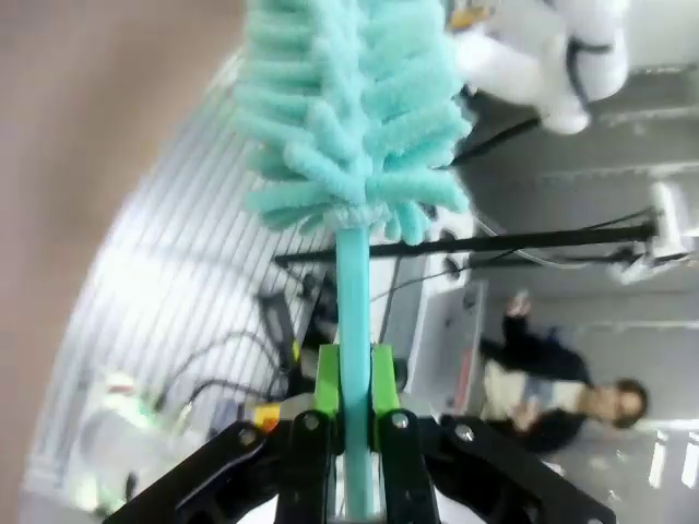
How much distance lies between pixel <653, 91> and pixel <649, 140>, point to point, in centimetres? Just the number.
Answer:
59.4
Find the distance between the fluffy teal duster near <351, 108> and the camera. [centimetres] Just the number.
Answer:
9.8
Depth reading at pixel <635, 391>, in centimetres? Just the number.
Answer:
118.7
